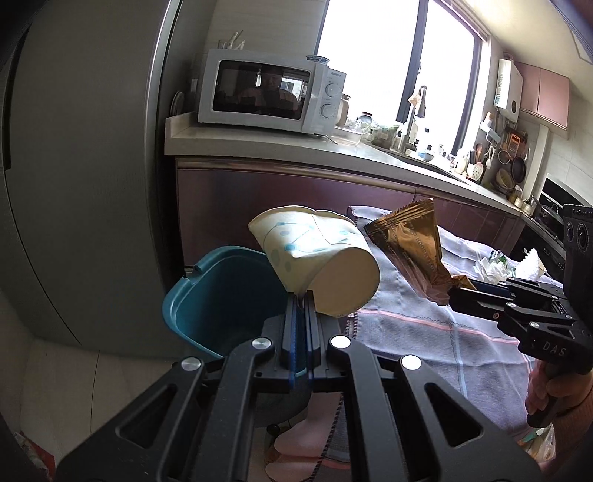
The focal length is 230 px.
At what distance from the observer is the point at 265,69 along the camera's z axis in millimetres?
525

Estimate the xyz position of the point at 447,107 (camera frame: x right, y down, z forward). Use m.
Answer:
(1.147, -1.021, 1.261)

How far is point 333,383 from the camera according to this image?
0.213 ft

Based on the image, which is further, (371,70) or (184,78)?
(371,70)

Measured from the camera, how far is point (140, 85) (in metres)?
0.255

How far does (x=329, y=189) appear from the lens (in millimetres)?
586

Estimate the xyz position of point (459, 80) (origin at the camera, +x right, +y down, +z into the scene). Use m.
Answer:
(1.272, -1.266, 1.128)

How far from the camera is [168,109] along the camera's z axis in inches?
16.22

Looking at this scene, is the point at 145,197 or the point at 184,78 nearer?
the point at 145,197

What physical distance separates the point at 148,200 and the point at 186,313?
0.880 feet

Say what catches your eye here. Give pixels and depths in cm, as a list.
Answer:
- crushed paper cup (315, 259): 11.9 cm
- teal bin (207, 296): 31.4 cm

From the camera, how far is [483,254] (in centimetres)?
39.2

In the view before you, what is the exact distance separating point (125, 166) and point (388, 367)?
48.4cm

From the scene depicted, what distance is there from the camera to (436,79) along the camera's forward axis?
43.62 inches

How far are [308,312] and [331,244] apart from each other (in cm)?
4.2

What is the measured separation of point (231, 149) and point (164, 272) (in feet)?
1.146

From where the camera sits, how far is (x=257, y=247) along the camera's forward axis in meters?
0.630

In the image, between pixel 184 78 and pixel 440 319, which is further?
pixel 184 78
